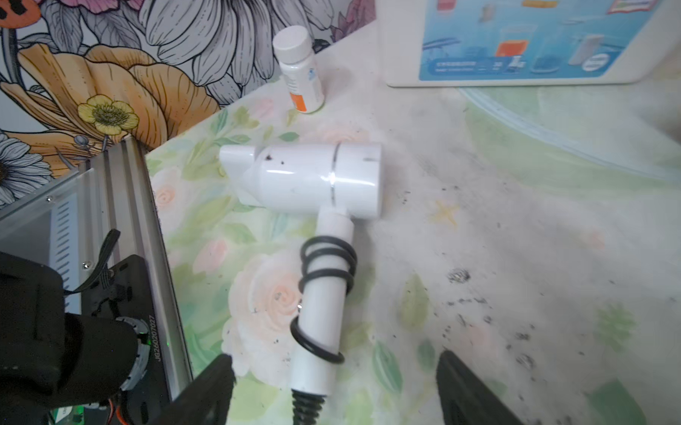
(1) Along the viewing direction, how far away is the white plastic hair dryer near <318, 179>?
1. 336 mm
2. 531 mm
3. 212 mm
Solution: 3.
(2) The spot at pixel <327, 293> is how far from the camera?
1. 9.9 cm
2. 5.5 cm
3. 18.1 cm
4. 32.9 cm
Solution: 3.
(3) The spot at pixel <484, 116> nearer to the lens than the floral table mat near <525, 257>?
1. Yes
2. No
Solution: 2.
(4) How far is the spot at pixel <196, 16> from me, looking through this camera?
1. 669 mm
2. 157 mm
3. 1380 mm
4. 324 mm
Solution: 4.
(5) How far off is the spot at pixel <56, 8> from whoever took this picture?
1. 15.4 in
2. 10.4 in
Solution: 2.
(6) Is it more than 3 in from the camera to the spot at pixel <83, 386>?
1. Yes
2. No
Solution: 1.
